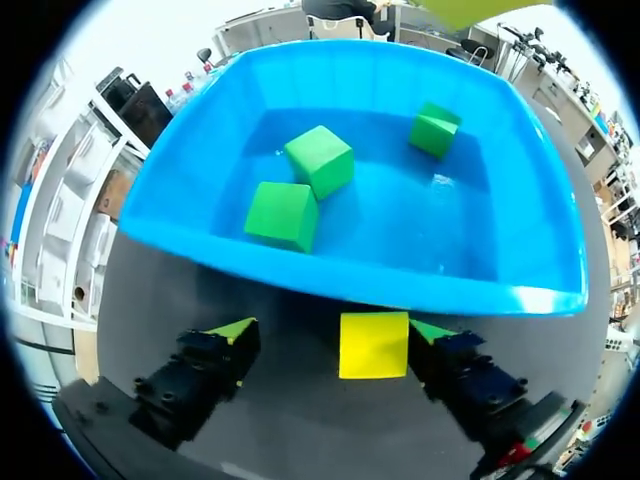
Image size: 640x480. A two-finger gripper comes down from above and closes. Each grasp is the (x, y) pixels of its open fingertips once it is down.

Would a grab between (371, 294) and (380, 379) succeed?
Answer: Yes

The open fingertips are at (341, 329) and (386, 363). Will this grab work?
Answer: No

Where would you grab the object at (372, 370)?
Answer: [[322, 339], [417, 335]]

